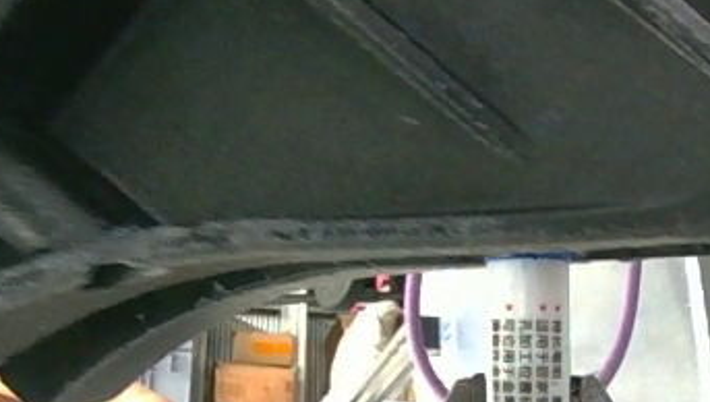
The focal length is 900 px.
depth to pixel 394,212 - 10.1 centimetres.
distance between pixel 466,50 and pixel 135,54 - 3.7 centimetres.
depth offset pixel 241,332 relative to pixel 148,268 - 372.9 centimetres.
